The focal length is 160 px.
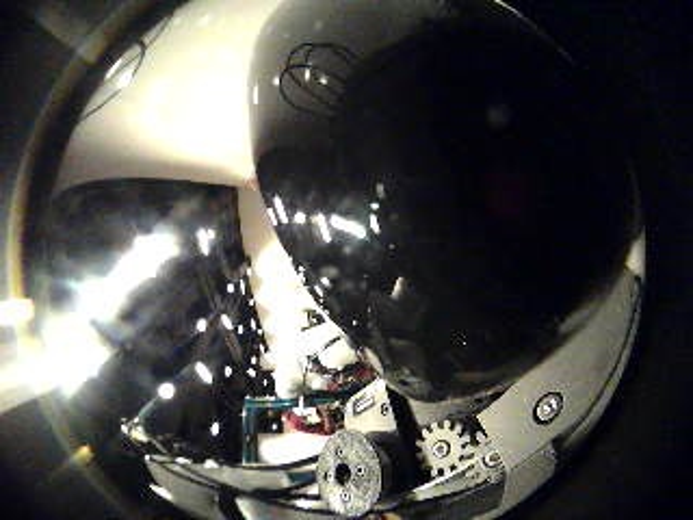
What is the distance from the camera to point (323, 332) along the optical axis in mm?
501

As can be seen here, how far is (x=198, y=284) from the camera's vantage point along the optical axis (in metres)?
2.934

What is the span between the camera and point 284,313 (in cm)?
594.4

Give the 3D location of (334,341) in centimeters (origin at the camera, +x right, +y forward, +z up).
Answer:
(-3.1, 45.4, -25.4)

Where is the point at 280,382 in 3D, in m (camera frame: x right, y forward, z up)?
(-0.208, 0.421, -0.408)

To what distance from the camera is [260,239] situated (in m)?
5.195

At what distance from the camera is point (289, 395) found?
400mm

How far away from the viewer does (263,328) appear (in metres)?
5.992

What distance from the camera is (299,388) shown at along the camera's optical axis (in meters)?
0.418

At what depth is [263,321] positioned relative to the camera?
233.07 inches

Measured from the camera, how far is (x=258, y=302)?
18.725ft
